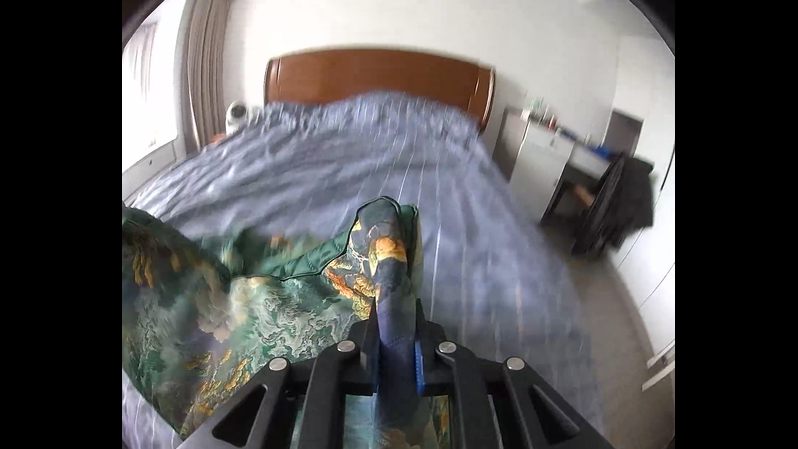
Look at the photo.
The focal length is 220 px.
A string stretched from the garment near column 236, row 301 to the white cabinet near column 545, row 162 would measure 5.6 feet.
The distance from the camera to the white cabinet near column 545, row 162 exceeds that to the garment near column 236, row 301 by 3.5 feet.
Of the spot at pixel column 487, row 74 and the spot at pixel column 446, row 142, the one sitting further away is the spot at pixel column 487, row 74.
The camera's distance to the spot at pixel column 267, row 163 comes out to 2.1 feet.
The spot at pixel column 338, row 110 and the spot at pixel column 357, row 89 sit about 1.1 feet from each other.
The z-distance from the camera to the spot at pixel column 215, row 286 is 0.7 feet.
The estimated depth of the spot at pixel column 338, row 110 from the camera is 4.1 feet.
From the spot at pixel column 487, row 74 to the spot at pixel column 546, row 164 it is 2.6 feet.
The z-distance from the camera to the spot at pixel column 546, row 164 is 4.2 feet.
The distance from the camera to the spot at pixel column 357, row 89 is 4.6 feet.
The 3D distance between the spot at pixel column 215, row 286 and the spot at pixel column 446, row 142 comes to 3.6 feet.
